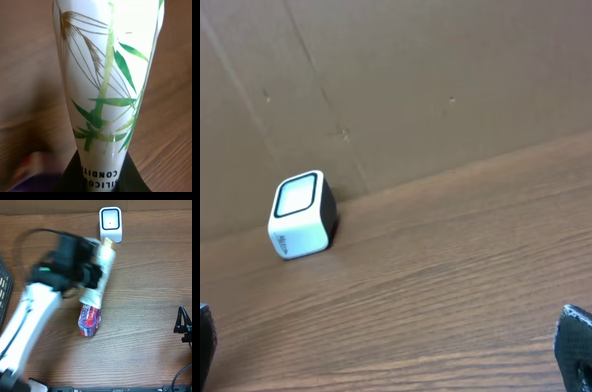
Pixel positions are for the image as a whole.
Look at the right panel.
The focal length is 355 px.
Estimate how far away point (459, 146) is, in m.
0.61
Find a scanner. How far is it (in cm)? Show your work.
Pixel: (302, 213)
Endpoints: (268, 226), (335, 204)
Span in the image = √((335 - 268)² + (226 - 204)²) = 71 px
True span ≈ 11.2 cm
Depth = focal length × true span / span in the image = 355 × 11.2 / 71 = 56.0 cm
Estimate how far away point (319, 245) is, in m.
0.53
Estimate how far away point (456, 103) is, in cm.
57.7
